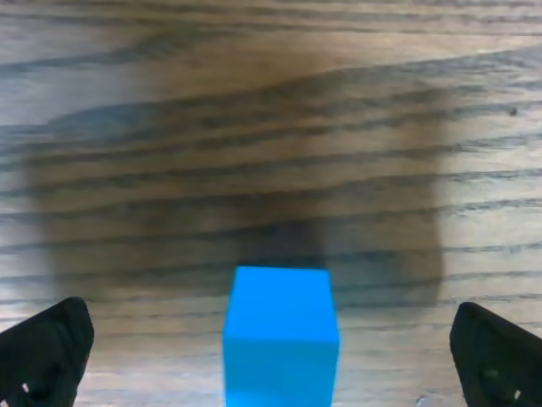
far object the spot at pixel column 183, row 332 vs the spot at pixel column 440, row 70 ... The spot at pixel column 183, row 332
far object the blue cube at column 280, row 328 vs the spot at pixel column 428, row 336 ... The spot at pixel column 428, row 336
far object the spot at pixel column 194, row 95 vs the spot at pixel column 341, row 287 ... The spot at pixel column 341, row 287
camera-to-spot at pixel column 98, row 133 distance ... 89 mm
